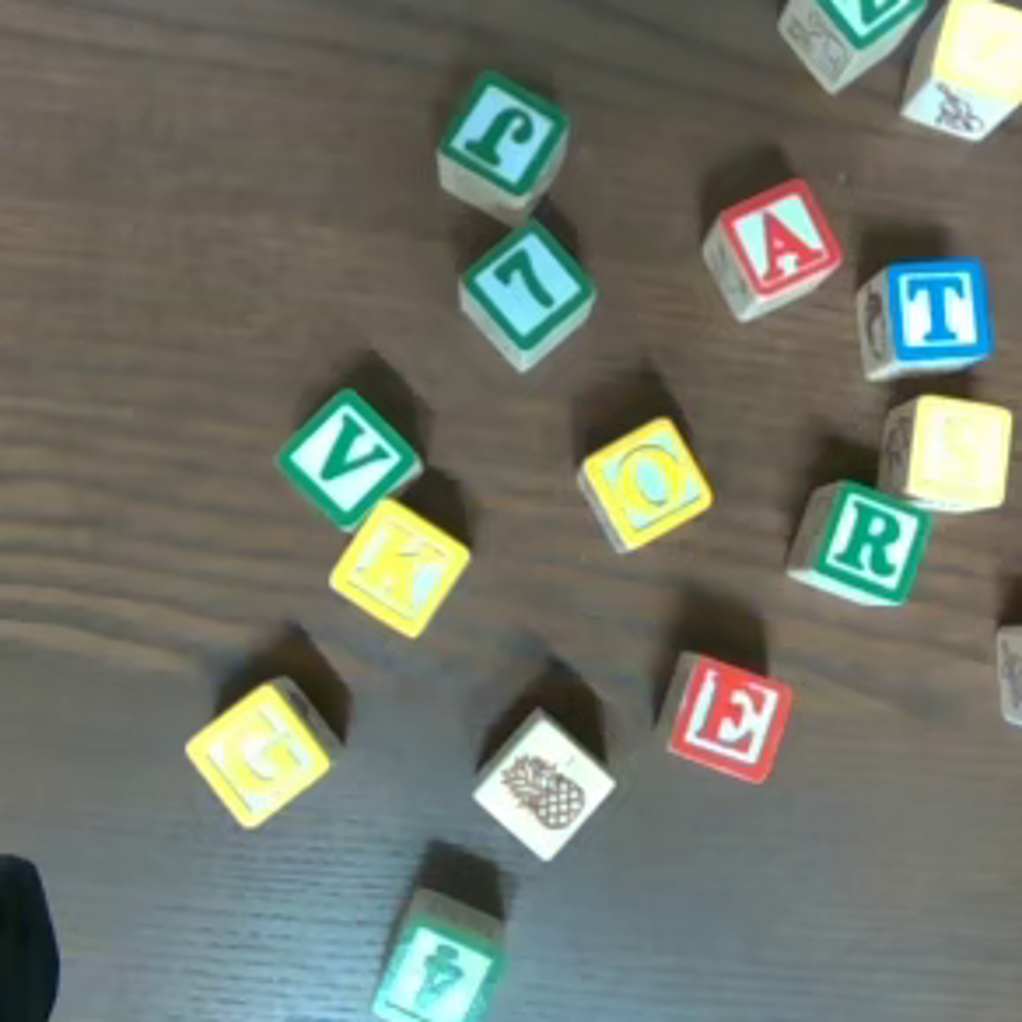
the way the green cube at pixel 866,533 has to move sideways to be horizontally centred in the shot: left.
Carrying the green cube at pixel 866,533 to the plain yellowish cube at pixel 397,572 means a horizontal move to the left in the frame.
